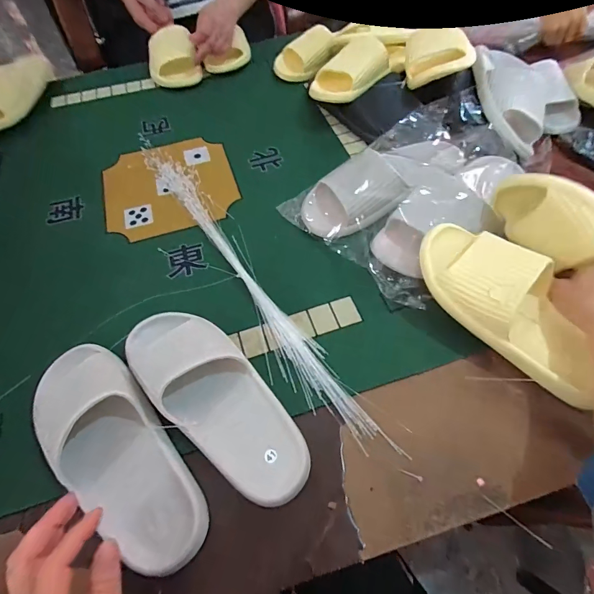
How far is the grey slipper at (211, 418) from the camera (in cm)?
38.0
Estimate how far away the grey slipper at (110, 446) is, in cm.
34.7
